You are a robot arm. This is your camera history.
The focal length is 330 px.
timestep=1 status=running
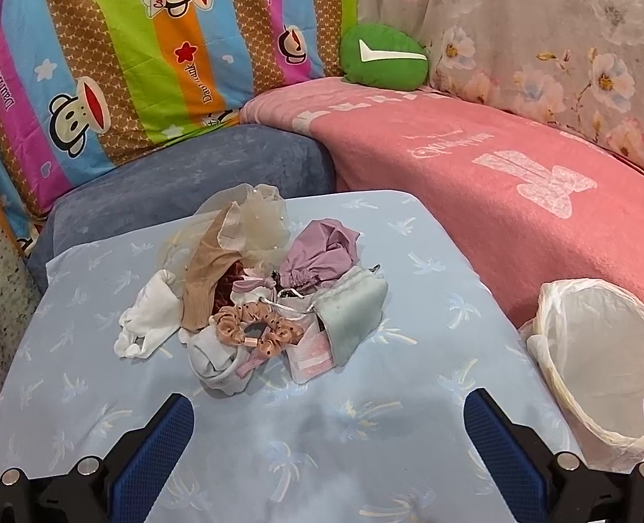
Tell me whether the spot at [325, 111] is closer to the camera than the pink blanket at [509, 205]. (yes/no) No.
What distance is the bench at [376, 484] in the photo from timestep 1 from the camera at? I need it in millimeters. 205 mm.
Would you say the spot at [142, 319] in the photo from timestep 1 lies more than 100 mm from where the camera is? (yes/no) Yes.
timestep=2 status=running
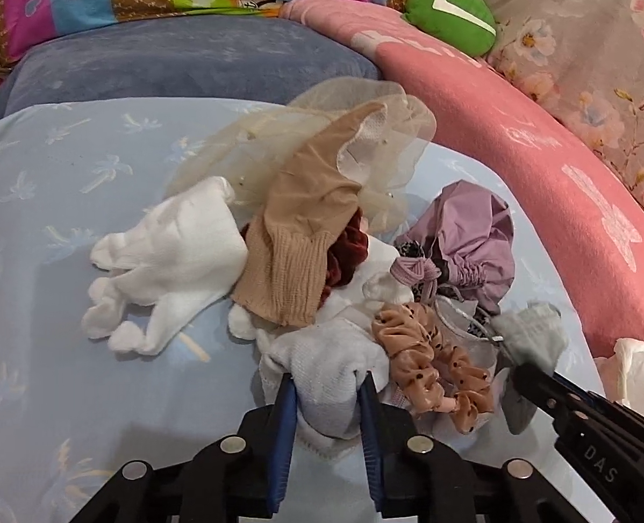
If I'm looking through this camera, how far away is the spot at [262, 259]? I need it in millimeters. 166 mm.
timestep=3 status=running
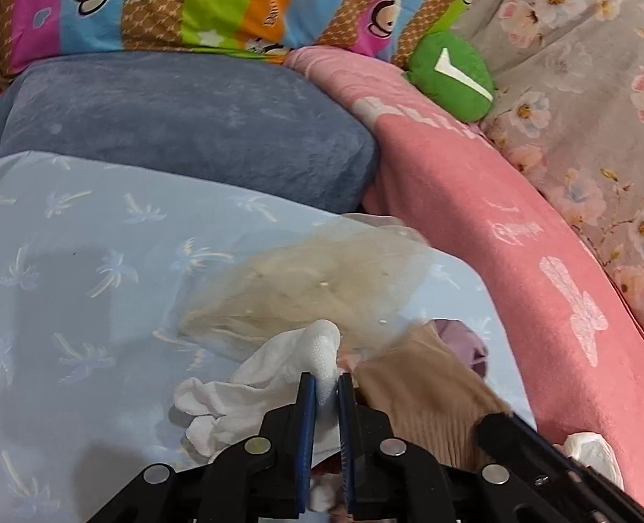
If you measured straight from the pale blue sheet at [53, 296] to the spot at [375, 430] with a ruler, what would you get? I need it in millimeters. 252 mm.
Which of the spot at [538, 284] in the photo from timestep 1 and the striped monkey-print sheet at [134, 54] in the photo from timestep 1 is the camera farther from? The striped monkey-print sheet at [134, 54] in the photo from timestep 1.
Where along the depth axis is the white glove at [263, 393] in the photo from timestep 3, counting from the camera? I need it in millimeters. 131 mm.
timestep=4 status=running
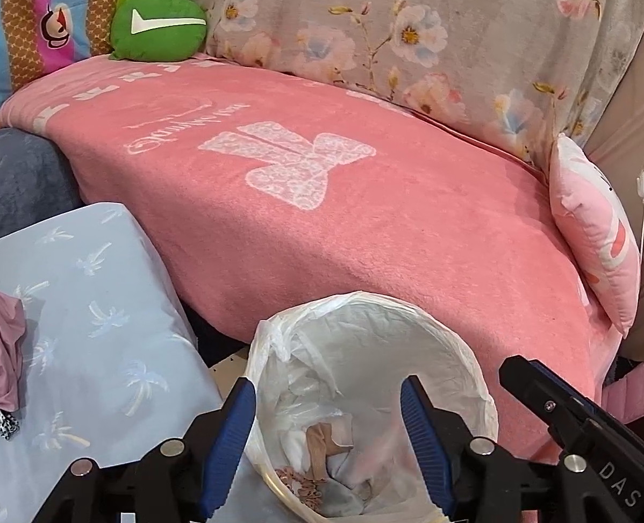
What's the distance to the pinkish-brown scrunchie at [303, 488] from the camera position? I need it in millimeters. 364 mm.
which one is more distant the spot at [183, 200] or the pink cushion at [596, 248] The pink cushion at [596, 248].
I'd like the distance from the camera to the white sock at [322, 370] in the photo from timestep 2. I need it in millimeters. 105 mm.
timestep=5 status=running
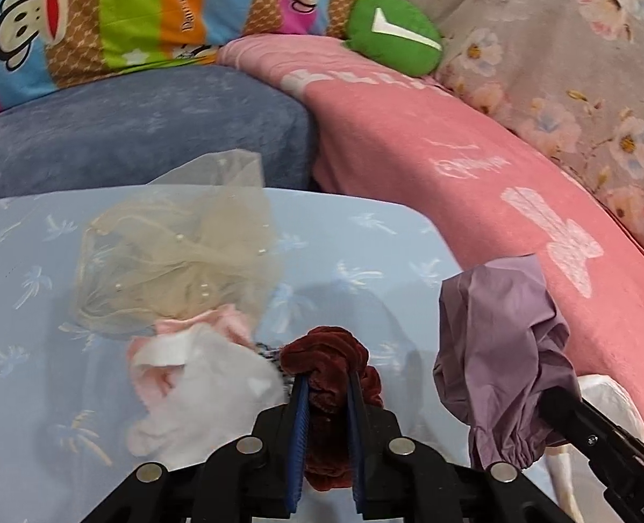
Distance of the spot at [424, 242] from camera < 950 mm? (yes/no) Yes.
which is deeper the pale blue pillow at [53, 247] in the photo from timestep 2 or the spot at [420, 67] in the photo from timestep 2 The spot at [420, 67] in the photo from timestep 2.
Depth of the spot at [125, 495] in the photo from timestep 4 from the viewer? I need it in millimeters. 58 mm.
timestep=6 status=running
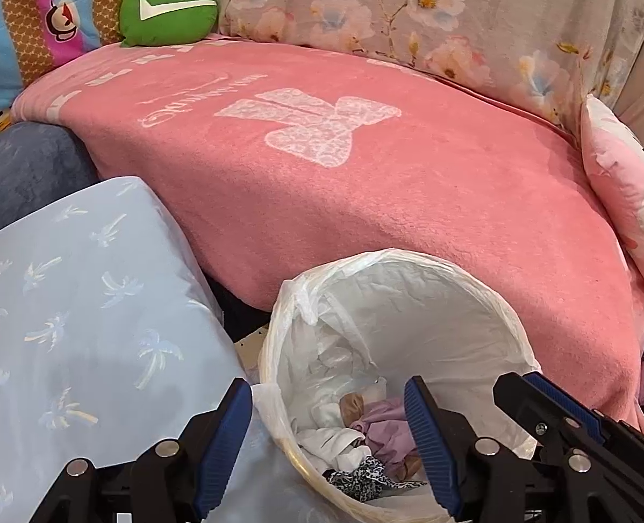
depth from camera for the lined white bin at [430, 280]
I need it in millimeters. 325 mm.
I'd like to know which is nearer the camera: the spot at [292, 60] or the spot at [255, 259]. The spot at [255, 259].
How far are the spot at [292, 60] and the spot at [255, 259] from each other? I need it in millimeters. 552 mm.
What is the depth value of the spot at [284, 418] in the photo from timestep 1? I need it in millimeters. 255 mm.
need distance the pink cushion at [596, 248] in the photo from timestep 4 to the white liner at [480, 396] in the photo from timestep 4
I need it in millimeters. 439 mm.
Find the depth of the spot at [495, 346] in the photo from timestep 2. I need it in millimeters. 171 mm.
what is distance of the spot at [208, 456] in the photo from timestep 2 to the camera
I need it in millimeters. 65 mm.
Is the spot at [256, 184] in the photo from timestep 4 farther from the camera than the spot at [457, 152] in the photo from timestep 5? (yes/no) No.
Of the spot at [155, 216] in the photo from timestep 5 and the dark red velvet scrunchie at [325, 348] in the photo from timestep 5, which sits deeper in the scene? The spot at [155, 216] in the photo from timestep 5.
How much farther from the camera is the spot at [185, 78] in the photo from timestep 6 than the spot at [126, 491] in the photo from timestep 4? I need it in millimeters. 500 mm.
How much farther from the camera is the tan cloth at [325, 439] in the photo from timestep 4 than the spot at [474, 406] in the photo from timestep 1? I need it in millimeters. 309 mm.
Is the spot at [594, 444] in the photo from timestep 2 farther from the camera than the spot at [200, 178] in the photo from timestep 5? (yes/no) No.
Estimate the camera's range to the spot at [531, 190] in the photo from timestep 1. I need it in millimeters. 467 mm.
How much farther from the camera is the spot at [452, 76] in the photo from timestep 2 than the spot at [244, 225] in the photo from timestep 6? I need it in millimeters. 133 mm.
